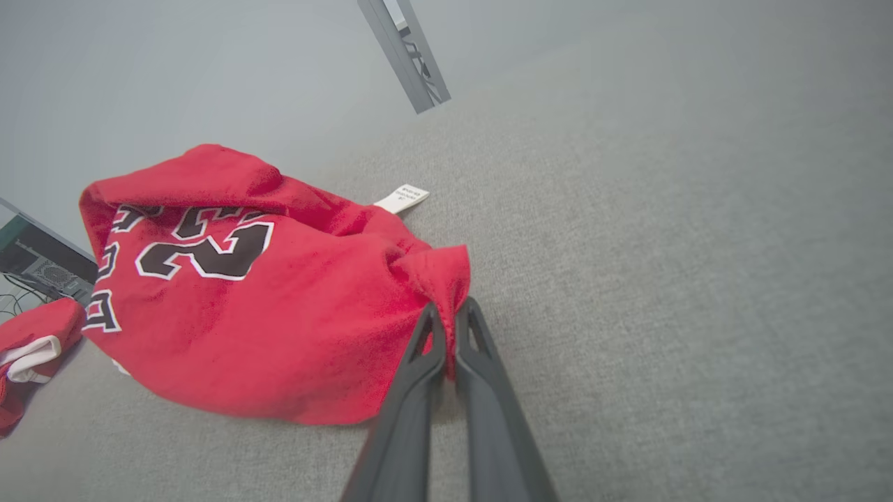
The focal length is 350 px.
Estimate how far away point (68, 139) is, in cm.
66.0
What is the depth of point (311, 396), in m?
0.141
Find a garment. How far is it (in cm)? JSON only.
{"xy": [268, 283], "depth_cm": 17.1}
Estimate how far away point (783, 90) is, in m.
0.175
